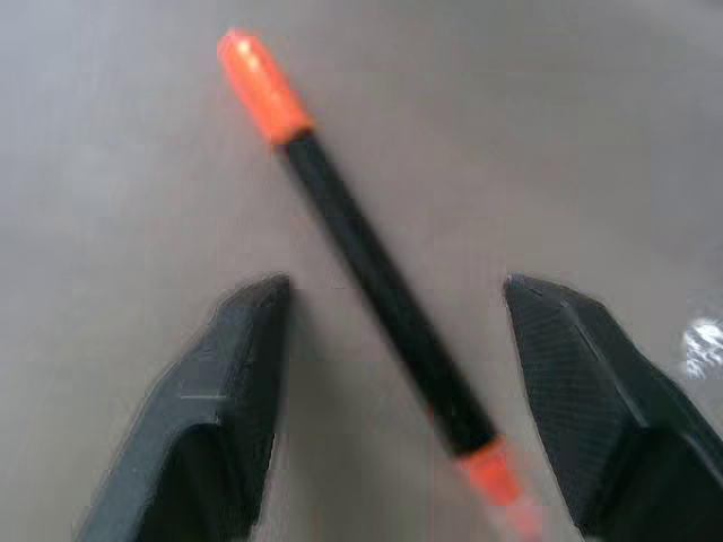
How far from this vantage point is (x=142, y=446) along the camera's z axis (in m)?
0.06

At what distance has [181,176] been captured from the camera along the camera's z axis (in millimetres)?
103

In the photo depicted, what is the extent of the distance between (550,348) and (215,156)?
8.3 cm

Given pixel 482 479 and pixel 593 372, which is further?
pixel 482 479

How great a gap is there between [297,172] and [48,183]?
0.182 ft

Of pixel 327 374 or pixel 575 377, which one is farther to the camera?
pixel 327 374

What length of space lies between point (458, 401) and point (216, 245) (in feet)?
0.21

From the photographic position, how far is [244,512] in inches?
2.72

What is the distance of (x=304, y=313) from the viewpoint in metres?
0.10

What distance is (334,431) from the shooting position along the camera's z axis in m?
0.10

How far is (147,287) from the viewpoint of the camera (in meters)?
0.10

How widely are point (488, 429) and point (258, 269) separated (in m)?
0.06

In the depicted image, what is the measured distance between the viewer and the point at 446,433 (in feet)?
0.32

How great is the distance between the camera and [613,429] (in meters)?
0.06

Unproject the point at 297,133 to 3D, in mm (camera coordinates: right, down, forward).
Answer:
(-14, -33, 104)

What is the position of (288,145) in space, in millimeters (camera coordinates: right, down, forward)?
(-16, -30, 104)

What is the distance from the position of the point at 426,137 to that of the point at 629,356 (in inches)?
2.76

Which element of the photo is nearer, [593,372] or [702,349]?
[593,372]

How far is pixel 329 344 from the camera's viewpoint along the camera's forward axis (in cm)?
10.1

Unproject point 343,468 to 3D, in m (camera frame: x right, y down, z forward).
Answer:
(-0.003, 0.040, 0.093)
